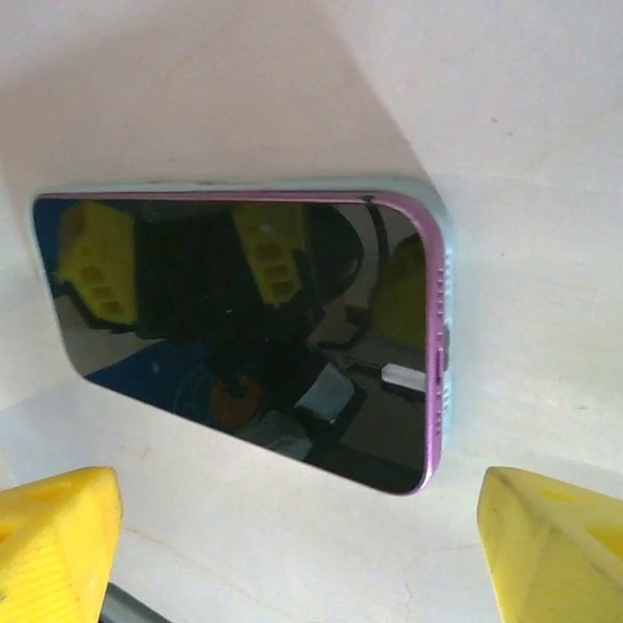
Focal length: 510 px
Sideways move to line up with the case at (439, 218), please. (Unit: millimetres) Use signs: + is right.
30
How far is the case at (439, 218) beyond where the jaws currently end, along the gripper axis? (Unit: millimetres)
40
